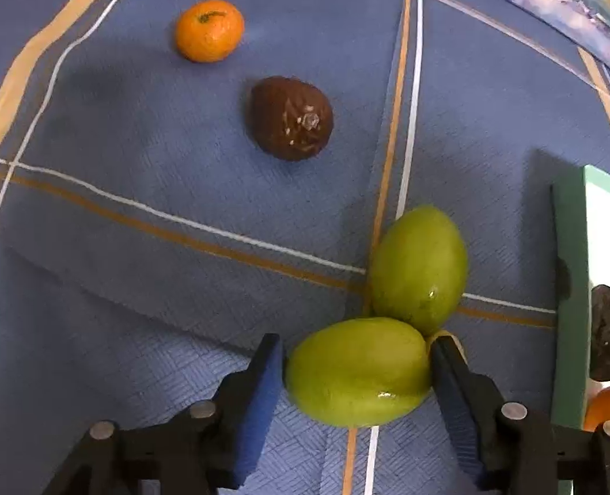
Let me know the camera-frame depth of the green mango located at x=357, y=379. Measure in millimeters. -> Maybe 102 mm.
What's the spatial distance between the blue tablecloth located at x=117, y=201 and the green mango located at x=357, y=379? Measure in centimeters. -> 12.0 cm
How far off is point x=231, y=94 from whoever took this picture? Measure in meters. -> Looks like 0.158 m.
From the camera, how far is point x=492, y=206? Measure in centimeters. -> I'd say 16.4 cm.
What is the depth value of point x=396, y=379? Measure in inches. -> 4.0 in, roughly.
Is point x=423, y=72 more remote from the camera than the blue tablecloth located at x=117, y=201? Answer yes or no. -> yes
